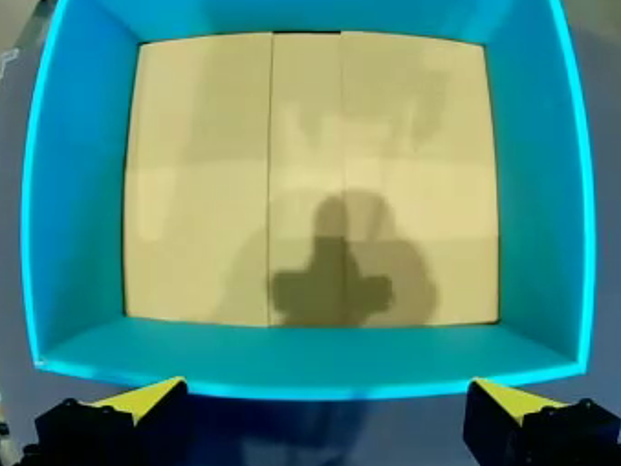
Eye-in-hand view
Okay, how far behind the surface at <460, 77> does the surface at <599, 24> sit, in centimetres?
=> Around 73.9 cm deeper.
What is the depth value of the surface at <508, 347>, in centimetres?
=> Around 25.0 cm.
please estimate depth for the surface at <10, 241>
Give it in centimetres.
=> Roughly 35.9 cm from the viewpoint.
Which object has the greater depth, the surface at <557, 90> or the surface at <119, 98>?
=> The surface at <119, 98> is the more distant one.
How far is the surface at <281, 206> from where the picture was taken, in centimetres?
=> Looks like 34.1 cm.
How far does the surface at <281, 206> sit from the surface at <557, 90>, in centimetres?
=> It's about 24.4 cm.
